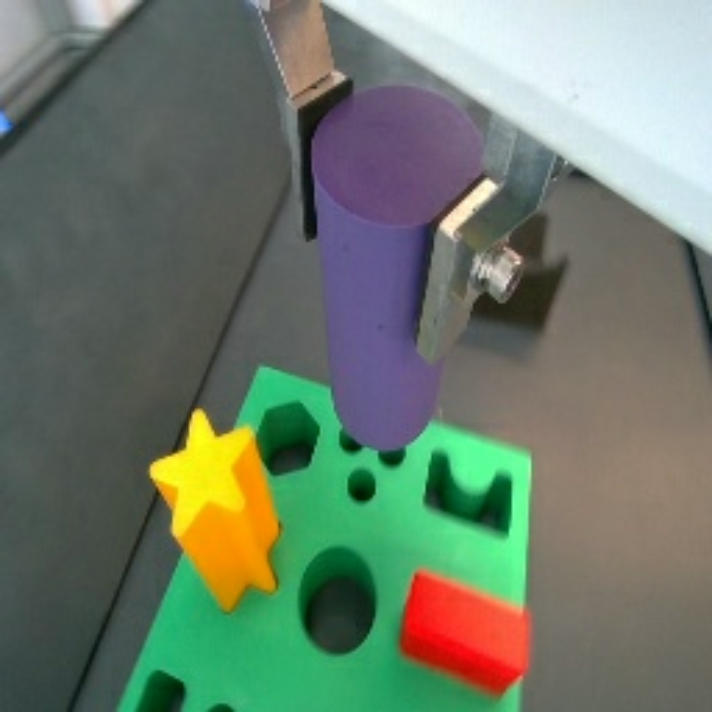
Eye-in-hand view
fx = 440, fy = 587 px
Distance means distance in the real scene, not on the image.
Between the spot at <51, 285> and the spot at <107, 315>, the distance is 1.7 inches.
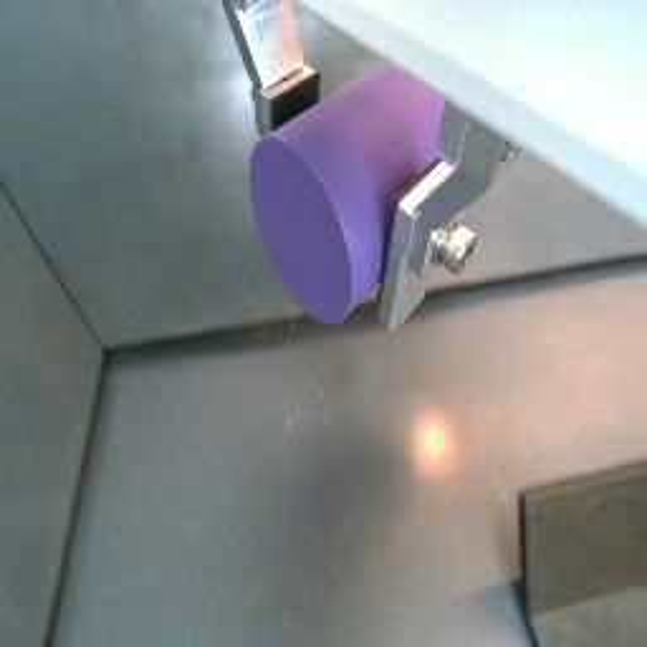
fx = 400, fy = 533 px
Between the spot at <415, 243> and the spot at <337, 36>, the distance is 7.2 inches.
